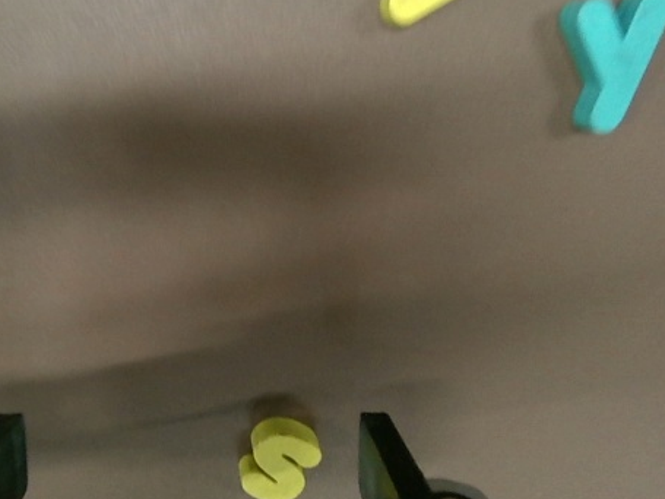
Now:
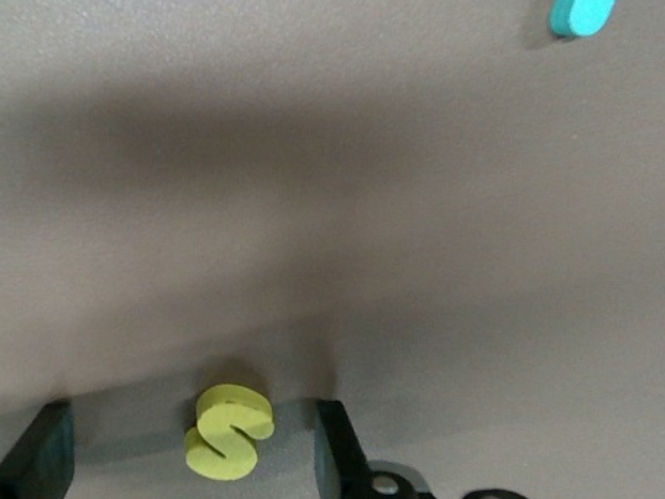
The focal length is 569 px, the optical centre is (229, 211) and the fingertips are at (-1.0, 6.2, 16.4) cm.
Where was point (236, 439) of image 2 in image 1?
[287, 467]
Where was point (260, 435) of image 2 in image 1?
[309, 463]
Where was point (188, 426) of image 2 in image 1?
[243, 452]
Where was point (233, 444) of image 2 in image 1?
[284, 471]
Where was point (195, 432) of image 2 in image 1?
[250, 459]
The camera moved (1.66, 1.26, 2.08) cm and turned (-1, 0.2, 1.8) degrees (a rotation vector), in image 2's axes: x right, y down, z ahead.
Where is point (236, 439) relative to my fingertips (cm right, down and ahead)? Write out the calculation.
In image 1: (287, 467)
Lens distortion: small
With the camera's turn undone = (287, 467) rotated by (1, -0.2, -1.8) degrees = (292, 453)
Parallax in x = 292 − 236 = 56 px
Pixels from centre = 292 − 229 = 63 px
Depth = (focal length × move right − pixels from centre × move ahead) ÷ parallax = (569 × 1.66 − 63 × 2.08) ÷ 56 = (944.54 − 131.04) ÷ 56 = 813.5 ÷ 56 = 14.5 cm
Right of the camera = (x − centre x) × depth ÷ focal length = (236 − 229) × 14.5 ÷ 569 = 0.2 cm
Down from the camera = (y − centre y) × depth ÷ focal length = (439 − 211) × 14.5 ÷ 569 = 5.8 cm
Offset = (right, down, depth) − fingertips = (0.2, 5.8, 14.5) − (-1.0, 6.2, 16.4) = (1.2, -0.4, -1.9) cm
If I closed now, would that point be between the fingertips? yes
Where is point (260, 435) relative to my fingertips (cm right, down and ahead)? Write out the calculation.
In image 1: (309, 463)
Lens distortion: small
With the camera's turn undone = (309, 463) rotated by (1, -0.2, -1.8) degrees = (314, 449)
Parallax in x = 314 − 260 = 54 px
Pixels from centre = 314 − 229 = 85 px
Depth = (focal length × move right − pixels from centre × move ahead) ÷ parallax = (569 × 1.66 − 85 × 2.08) ÷ 54 = (944.54 − 176.8) ÷ 54 = 767.74 ÷ 54 = 14.2 cm
Right of the camera = (x − centre x) × depth ÷ focal length = (260 − 229) × 14.2 ÷ 569 = 0.8 cm
Down from the camera = (y − centre y) × depth ÷ focal length = (435 − 211) × 14.2 ÷ 569 = 5.6 cm
Offset = (right, down, depth) − fingertips = (0.8, 5.6, 14.2) − (-1.0, 6.2, 16.4) = (1.8, -0.6, -2.2) cm
If I closed now, would that point be between the fingertips? yes
